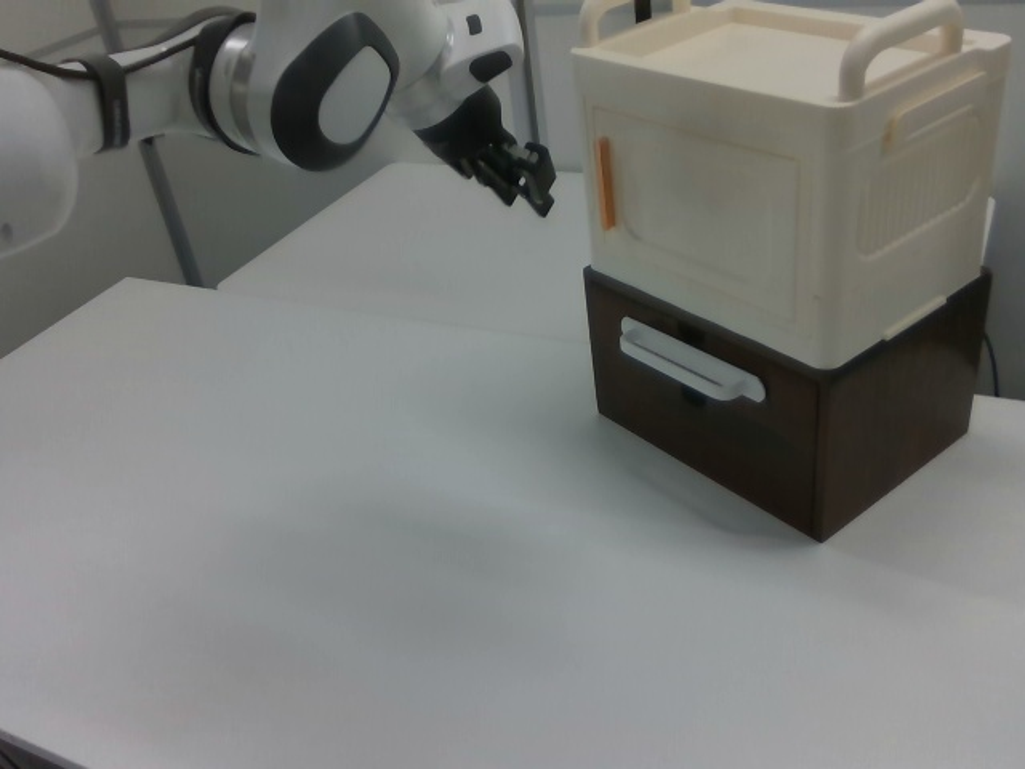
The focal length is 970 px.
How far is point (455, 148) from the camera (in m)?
0.822
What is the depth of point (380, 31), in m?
0.697
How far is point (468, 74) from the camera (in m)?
0.760
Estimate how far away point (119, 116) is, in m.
0.687
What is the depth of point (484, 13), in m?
0.768
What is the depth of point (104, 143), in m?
0.687
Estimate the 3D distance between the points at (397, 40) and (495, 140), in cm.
14.4
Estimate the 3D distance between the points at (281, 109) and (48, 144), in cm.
16.7
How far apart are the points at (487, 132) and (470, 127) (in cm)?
2.0
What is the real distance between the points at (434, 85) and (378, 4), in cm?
8.5
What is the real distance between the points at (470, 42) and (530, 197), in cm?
18.0
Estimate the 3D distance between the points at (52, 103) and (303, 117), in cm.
16.6
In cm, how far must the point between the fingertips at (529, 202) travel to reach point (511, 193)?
2.2
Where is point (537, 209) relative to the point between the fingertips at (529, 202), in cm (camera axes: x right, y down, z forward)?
0.7, 1.2, -3.0
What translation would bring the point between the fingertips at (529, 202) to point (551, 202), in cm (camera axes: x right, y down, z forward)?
2.1, 0.5, -2.8
